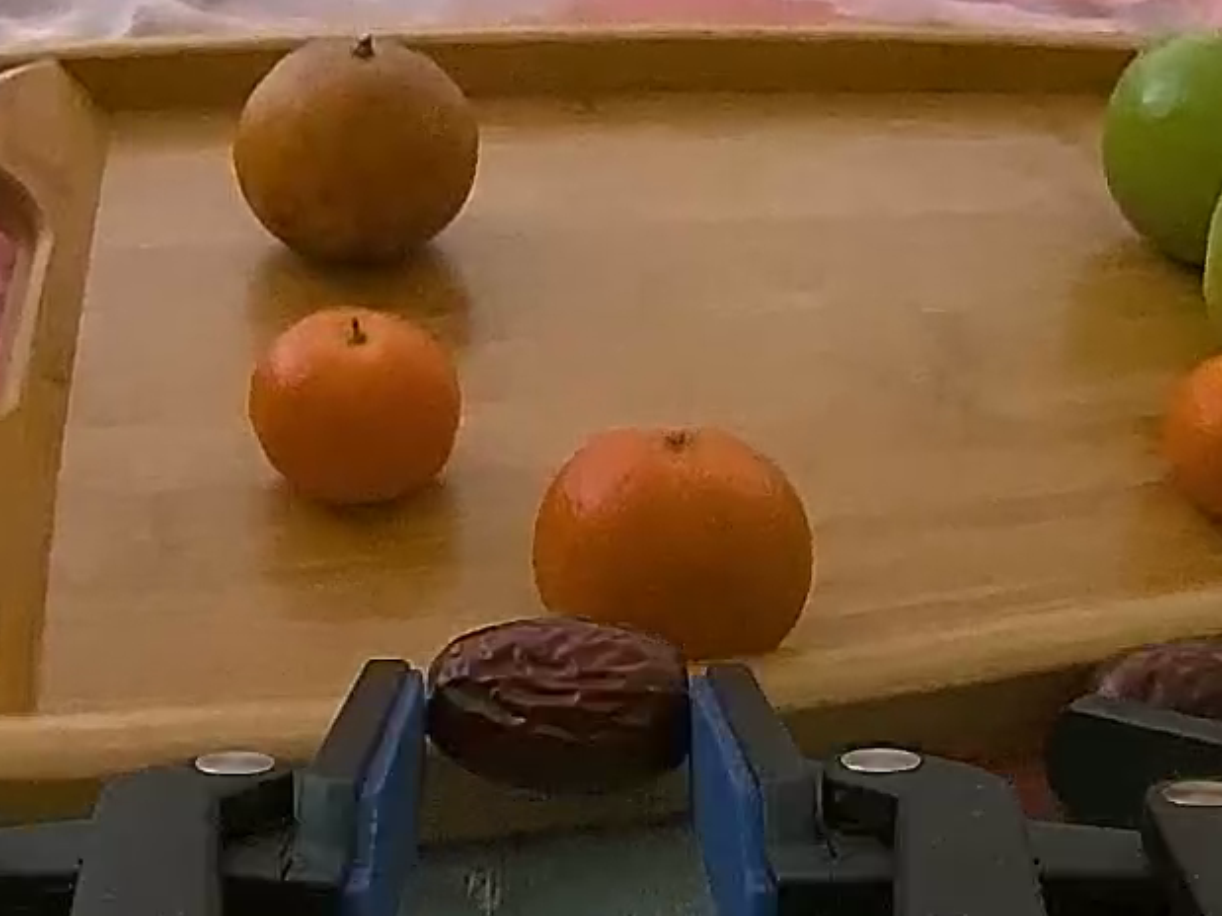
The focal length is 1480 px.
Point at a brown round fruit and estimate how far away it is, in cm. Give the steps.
Location: (354, 145)
Endpoints: (270, 236), (439, 67)
Apparent size = sqrt((439 - 270)^2 + (236 - 67)^2) = 239 px
Actual size: about 5.0 cm
Distance = focal length * actual size / apparent size = 1480 * 5.0 / 239 = 31.0 cm
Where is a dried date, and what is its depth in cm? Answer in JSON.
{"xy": [557, 725], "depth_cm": 15.0}
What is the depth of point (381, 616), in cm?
22.9
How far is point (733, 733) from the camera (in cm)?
12.4
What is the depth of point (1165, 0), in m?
0.516
